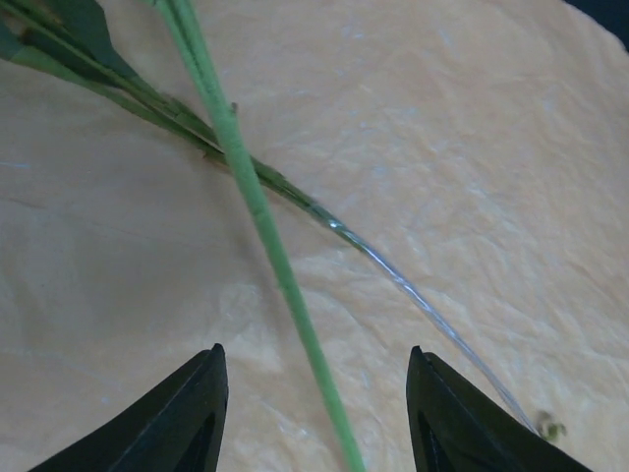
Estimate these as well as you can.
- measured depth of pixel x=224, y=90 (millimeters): 160
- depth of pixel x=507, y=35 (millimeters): 246
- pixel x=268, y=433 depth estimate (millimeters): 146
